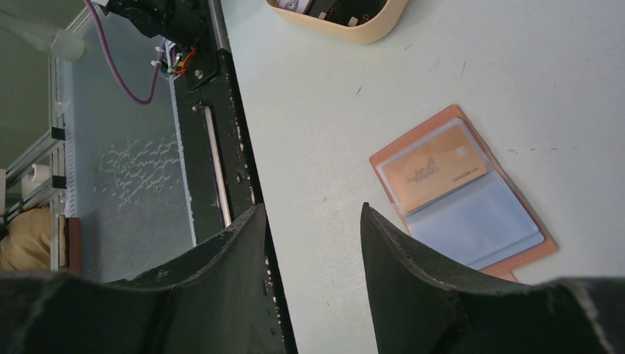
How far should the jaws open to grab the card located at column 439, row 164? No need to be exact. 6 centimetres or so.
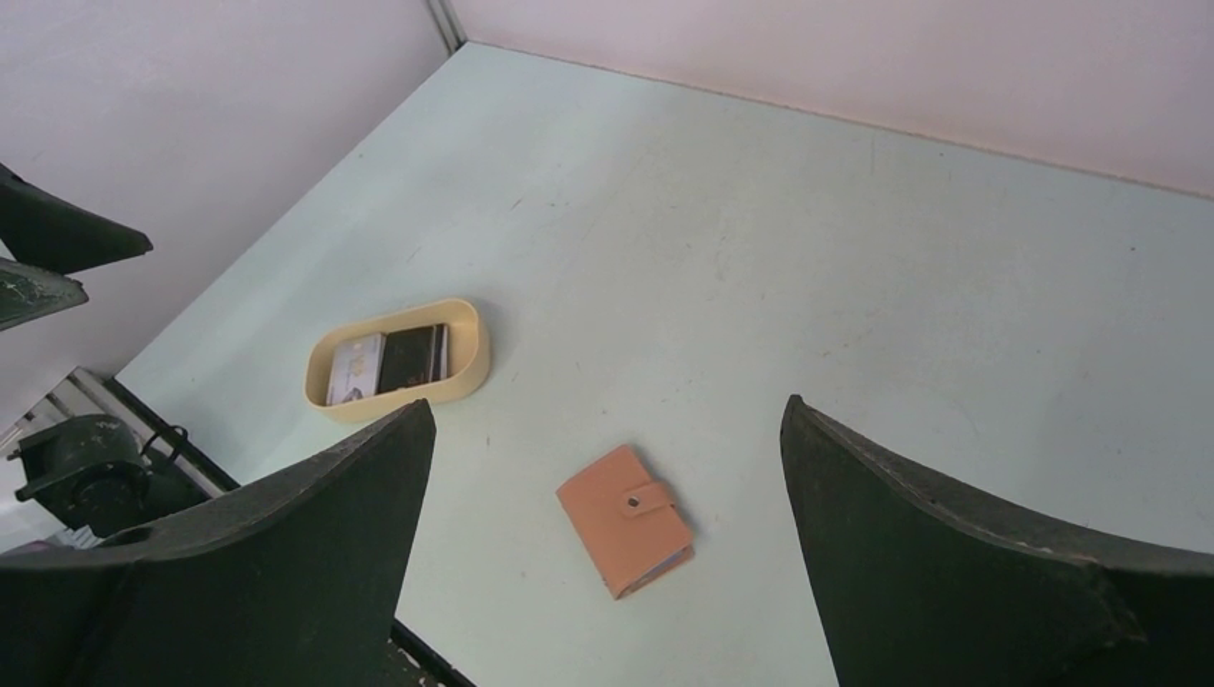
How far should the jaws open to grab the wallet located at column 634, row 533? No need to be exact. 8 centimetres or so.
